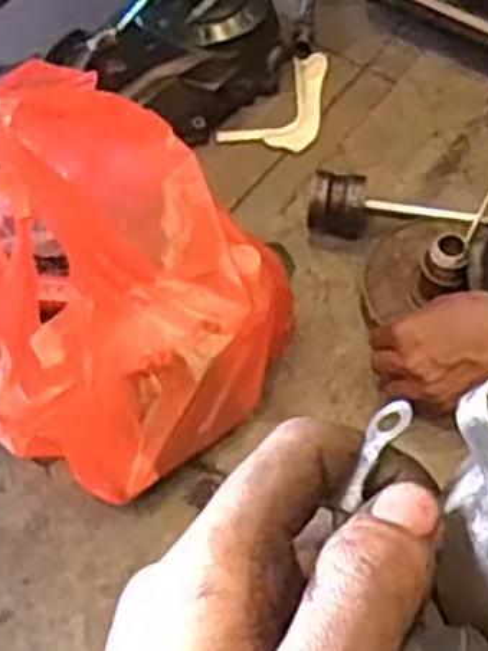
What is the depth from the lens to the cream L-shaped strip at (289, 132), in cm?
100.0
